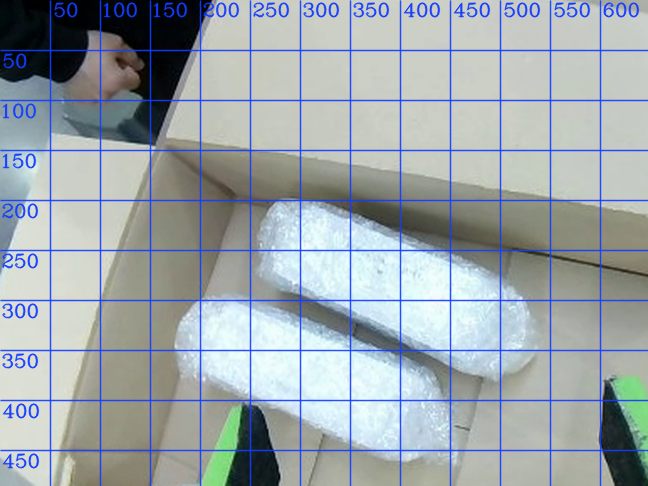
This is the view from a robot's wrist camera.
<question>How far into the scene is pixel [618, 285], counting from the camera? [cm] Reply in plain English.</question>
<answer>Approximately 35.8 centimeters.</answer>
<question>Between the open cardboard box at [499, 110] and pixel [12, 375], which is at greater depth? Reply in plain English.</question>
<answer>Pixel [12, 375] is more distant.</answer>
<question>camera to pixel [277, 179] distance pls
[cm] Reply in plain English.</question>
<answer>I'd estimate 39.3 centimeters.</answer>
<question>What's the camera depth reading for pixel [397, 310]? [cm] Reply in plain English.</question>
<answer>Pixel [397, 310] sits about 32.5 centimeters away.</answer>
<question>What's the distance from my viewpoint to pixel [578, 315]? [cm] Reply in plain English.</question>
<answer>Pixel [578, 315] sits about 36.2 centimeters away.</answer>
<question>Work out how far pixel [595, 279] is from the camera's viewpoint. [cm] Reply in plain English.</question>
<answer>Close to 36.4 centimeters.</answer>
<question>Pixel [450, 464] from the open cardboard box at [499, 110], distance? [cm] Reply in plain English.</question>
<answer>Looks like 22.1 centimeters.</answer>
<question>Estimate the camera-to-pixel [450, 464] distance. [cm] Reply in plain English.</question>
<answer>Somewhere near 36.5 centimeters.</answer>
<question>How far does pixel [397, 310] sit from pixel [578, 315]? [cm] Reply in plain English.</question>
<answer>Approximately 12.9 centimeters.</answer>
